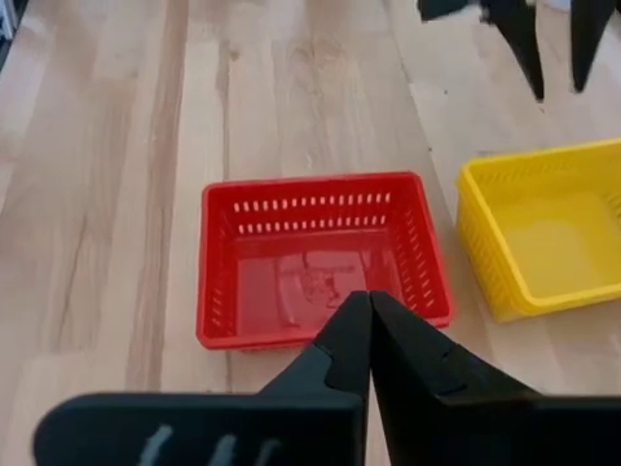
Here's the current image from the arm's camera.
1. How far does the surface at column 9, row 18 lie from the point of view of this shot?
1) 15.0 cm
2) 46.9 cm
3) 32.1 cm
4) 21.9 cm
2)
2. How far does the surface at column 533, row 52 lie from the point of view of this shot?
1) 42.0 cm
2) 29.3 cm
2)
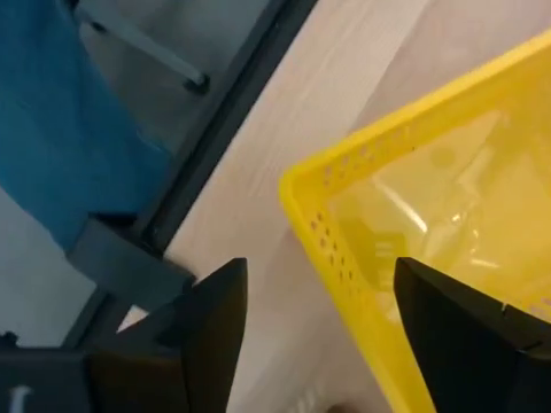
3. How far does the surface at column 127, row 265 lie from the point of view of this shot?
1) 17.2 cm
2) 33.5 cm
3) 8.9 cm
1)
4. How far does the surface at column 381, row 303 lie from the point of view of this shot?
1) 17.2 cm
2) 10.1 cm
1)
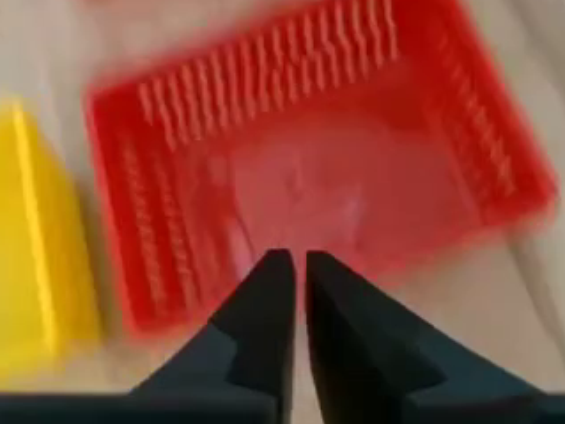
5. How far does the surface at column 479, row 254 lie from the point of view of this shot?
1) 24.3 cm
2) 35.8 cm
3) 52.5 cm
1)
6. How far does the surface at column 523, row 293 lie from the point of view of this shot?
1) 13.9 cm
2) 23.6 cm
2)
